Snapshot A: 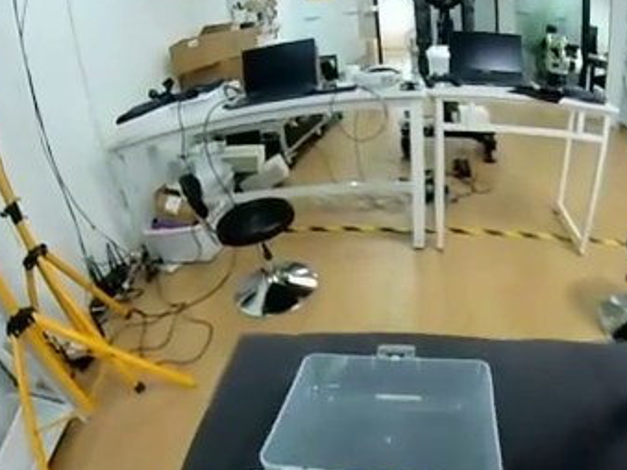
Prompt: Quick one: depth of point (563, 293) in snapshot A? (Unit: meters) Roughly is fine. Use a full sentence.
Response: From where the picture was taken, point (563, 293) in snapshot A is about 1.4 metres away.

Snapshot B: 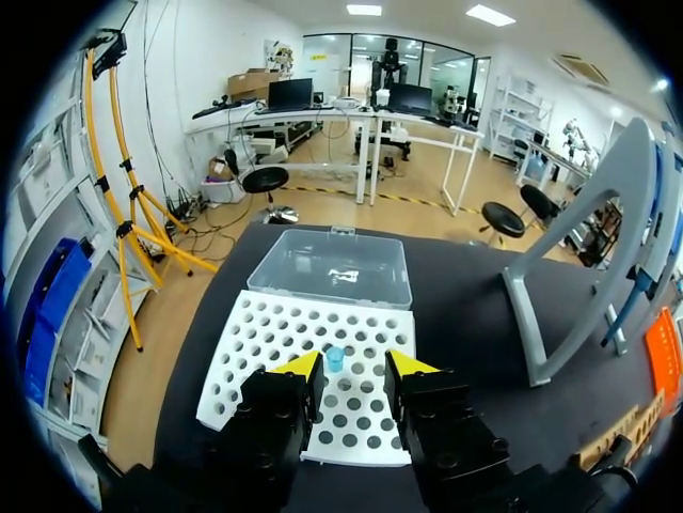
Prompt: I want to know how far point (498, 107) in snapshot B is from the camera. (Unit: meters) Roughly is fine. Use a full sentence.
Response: The z-distance from the camera to point (498, 107) in snapshot B is 2.7 metres.

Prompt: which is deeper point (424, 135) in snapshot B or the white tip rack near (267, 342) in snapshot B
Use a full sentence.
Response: Between point (424, 135) in snapshot B and the white tip rack near (267, 342) in snapshot B, the one lying at greater depth is point (424, 135) in snapshot B.

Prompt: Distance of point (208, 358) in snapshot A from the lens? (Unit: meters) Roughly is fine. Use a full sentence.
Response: Point (208, 358) in snapshot A sits 1.4 metres from the camera.

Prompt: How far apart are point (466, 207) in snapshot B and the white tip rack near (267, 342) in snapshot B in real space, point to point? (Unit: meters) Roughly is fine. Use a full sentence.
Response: The estimated distance from the white tip rack near (267, 342) in snapshot B to point (466, 207) in snapshot B is 2.2 metres.

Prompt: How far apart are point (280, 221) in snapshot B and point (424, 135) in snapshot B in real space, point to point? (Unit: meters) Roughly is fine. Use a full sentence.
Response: The 3D distance between point (280, 221) in snapshot B and point (424, 135) in snapshot B comes to 3.4 metres.

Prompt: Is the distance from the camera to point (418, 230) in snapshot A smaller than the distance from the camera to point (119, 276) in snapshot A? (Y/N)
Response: Y

